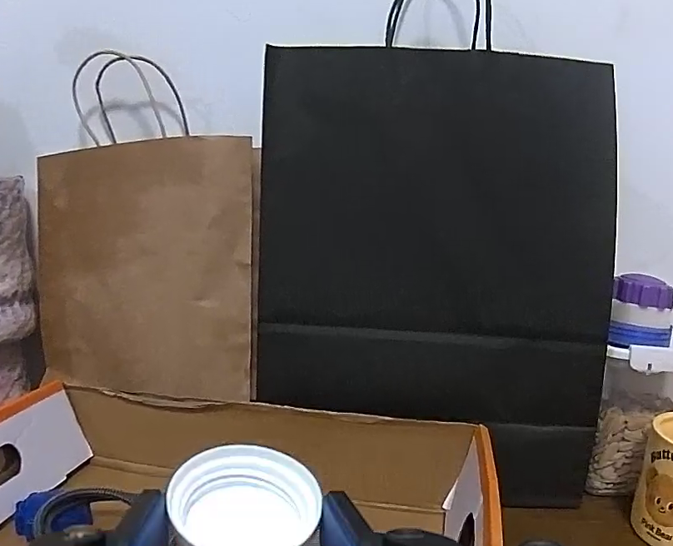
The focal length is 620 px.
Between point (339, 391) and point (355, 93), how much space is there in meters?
0.21

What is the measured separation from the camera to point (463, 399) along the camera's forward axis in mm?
434

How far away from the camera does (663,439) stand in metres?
0.38

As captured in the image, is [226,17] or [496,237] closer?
[496,237]

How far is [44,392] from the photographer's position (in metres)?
0.43

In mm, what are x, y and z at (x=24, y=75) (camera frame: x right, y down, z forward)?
(-304, -211, 548)

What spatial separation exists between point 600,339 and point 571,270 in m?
0.06

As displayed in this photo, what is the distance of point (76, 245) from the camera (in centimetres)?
51.0

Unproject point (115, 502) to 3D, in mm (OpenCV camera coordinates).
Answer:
(-144, 150, 369)

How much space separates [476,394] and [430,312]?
0.07 m

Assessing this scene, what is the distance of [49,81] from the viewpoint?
547 mm

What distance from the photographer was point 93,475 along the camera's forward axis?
0.44 metres

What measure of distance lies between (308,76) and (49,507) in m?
0.34

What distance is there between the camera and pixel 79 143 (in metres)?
0.55

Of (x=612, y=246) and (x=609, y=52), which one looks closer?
(x=612, y=246)

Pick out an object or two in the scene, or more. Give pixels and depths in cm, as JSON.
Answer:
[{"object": "white ribbed plastic lid", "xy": [244, 496], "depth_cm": 14.5}]

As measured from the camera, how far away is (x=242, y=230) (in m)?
0.49

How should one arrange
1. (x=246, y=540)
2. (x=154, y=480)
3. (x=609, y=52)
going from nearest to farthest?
1. (x=246, y=540)
2. (x=154, y=480)
3. (x=609, y=52)
